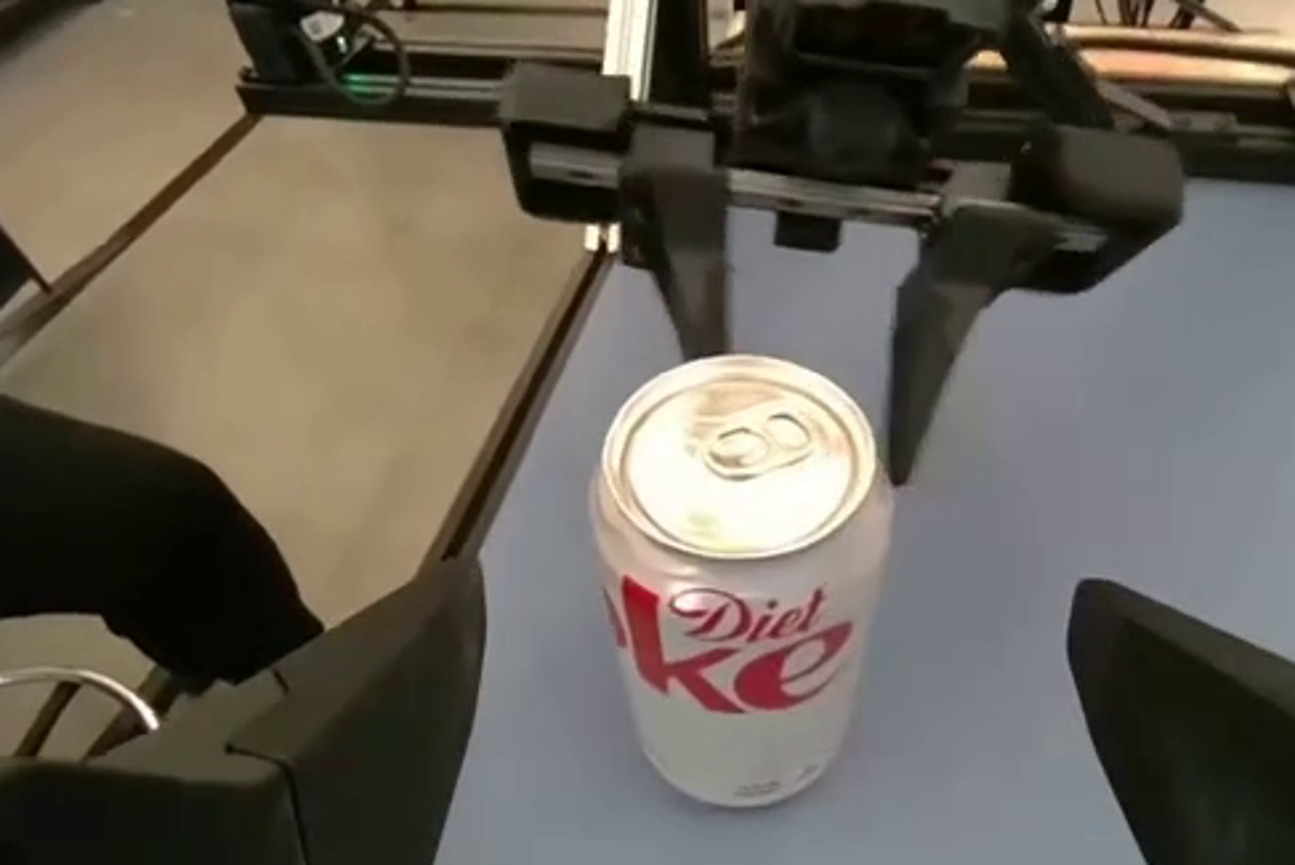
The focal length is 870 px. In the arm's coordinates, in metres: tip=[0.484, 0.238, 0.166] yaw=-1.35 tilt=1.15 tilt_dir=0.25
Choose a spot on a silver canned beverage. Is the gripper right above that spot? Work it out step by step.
Silver canned beverage: pixel (740, 493)
Going straight down, the gripper lands: below the image
Gap right in the image ≈ -0.007 m
Gap up in the image ≈ 0.049 m
Image right, in the arm's axes = (cos(yaw), sin(yaw)) = (cos(-1.35), sin(-1.35)) = (0.219, -0.976)
Image up, in the arm's axes = (-sin(yaw), cos(yaw)) = (0.976, 0.219)
Move = gap right × image right + gap up × image up = -0.007 × (0.219, -0.976) + 0.049 × (0.976, 0.219) = (0.046, 0.018) m
Goal = tip + move = (0.484, 0.238) + (0.046, 0.018) = (0.530, 0.256) m
Length of the move = √(0.046² + 0.018²) = 0.049 m
Lined up (within 0.02 m)? 0.049 ≥ 0.02, so no
